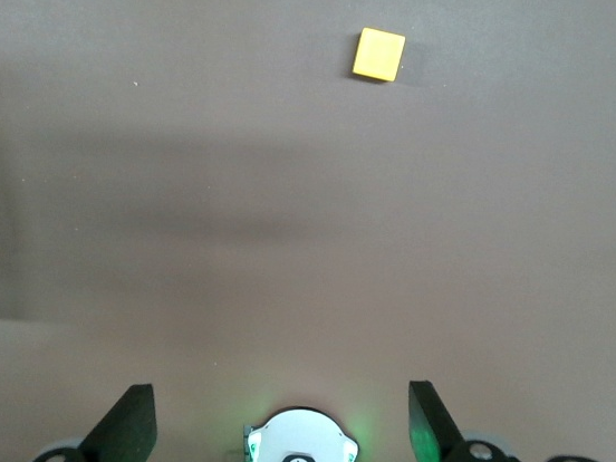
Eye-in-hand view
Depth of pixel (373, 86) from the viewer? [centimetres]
about 55.3 centimetres
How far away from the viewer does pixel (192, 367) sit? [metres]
about 0.721 metres
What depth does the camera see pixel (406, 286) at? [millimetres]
about 642 millimetres
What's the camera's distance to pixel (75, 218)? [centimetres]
about 64.6 centimetres
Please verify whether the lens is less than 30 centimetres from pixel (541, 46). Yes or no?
no
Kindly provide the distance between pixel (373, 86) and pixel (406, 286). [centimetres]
about 28.9 centimetres
